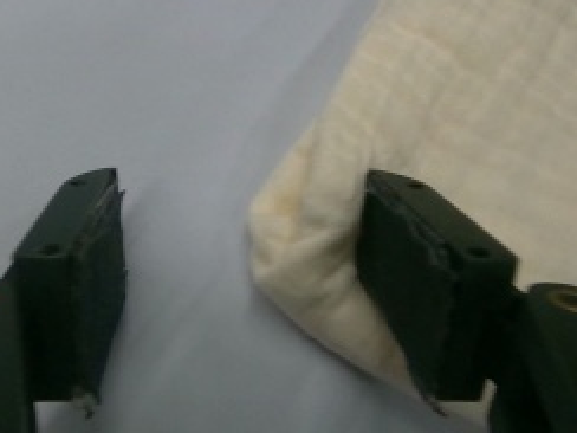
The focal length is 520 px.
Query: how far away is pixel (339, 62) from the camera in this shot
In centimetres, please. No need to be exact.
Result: 14
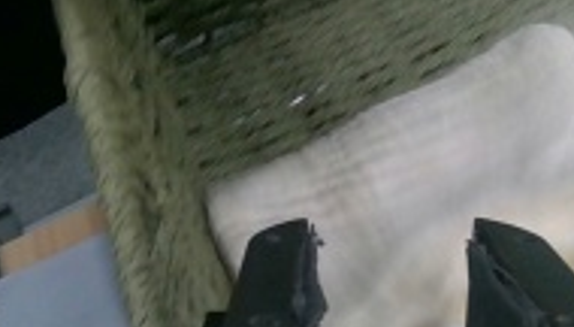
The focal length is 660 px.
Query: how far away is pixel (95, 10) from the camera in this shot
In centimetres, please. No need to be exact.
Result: 17
